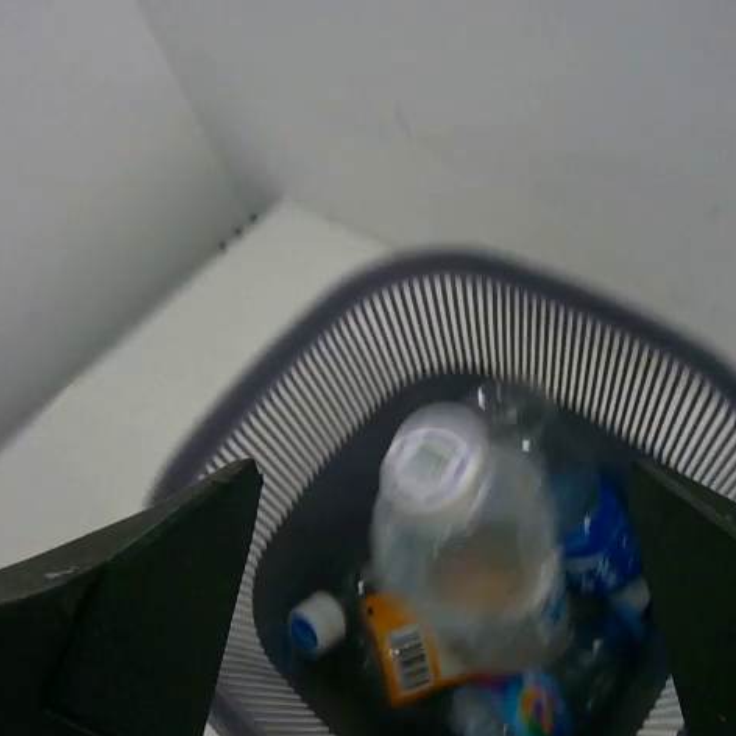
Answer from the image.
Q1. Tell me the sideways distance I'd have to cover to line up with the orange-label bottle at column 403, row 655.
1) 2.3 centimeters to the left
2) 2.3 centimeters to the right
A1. 1) 2.3 centimeters to the left

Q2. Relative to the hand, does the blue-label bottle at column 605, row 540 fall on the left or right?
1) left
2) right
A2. 2) right

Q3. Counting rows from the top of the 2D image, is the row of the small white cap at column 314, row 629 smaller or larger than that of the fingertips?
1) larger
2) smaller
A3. 1) larger

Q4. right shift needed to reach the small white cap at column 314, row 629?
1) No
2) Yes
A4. 1) No

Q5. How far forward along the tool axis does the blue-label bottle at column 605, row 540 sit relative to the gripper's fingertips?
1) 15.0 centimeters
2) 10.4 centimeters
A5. 2) 10.4 centimeters

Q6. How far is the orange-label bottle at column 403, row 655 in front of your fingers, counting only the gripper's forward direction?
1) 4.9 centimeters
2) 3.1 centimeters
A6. 2) 3.1 centimeters

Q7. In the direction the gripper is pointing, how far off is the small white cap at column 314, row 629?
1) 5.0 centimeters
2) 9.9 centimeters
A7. 1) 5.0 centimeters

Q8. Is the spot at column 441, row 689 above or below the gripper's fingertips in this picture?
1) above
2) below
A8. 2) below

